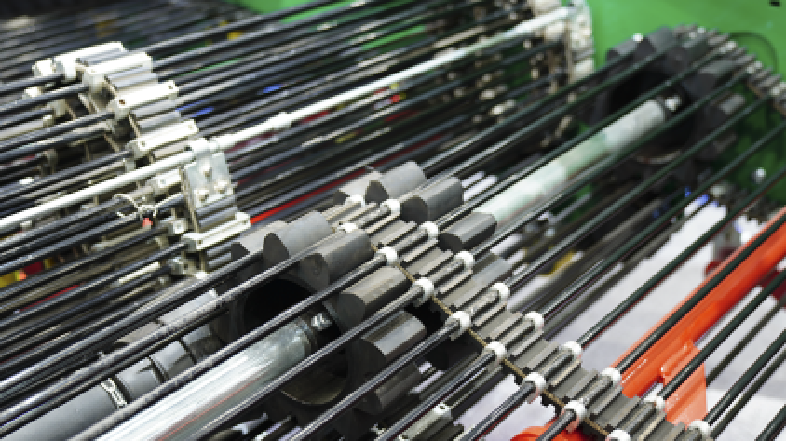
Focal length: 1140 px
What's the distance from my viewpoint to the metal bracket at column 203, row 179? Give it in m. 1.396 m.
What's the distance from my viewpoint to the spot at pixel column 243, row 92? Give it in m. 1.548 m.
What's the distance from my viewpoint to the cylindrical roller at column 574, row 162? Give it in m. 1.548 m.
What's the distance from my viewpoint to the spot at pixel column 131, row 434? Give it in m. 1.111 m.
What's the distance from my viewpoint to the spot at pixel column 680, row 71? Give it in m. 1.708 m.
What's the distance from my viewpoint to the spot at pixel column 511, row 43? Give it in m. 1.752 m.
